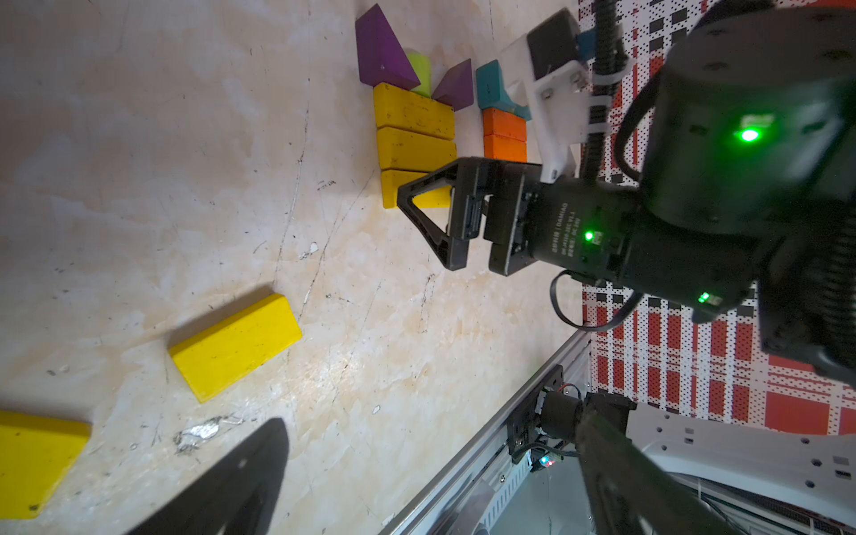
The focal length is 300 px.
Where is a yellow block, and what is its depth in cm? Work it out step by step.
Location: (215, 357)
Edges: (224, 320), (252, 371)
Size in pixels = sqrt((252 - 224)**2 + (371 - 320)**2) = 58 px
True size ~ 3.2 cm
Distance = focal length * true size / size in pixels = 300 * 3.2 / 58 = 16.6 cm
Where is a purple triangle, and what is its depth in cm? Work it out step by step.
Location: (381, 58)
Edges: (358, 65), (399, 43)
Size in pixels = sqrt((399 - 358)**2 + (65 - 43)**2) = 47 px
True size ~ 3.5 cm
Distance = focal length * true size / size in pixels = 300 * 3.5 / 47 = 22.3 cm
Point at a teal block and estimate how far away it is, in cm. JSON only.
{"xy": [491, 93], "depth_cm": 34.3}
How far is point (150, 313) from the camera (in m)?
0.153
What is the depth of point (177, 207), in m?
0.159
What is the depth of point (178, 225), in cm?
16.0
